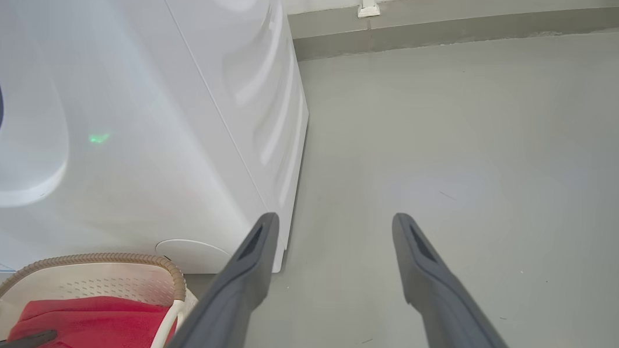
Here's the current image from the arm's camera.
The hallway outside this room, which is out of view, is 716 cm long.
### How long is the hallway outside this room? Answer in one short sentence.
The hallway is 716 cm long.

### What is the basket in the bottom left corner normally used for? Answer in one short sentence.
It is normally used for holding or carrying laundry.

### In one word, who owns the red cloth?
Unknown

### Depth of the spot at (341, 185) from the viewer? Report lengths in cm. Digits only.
52.1

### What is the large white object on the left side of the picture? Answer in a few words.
A washing machine.

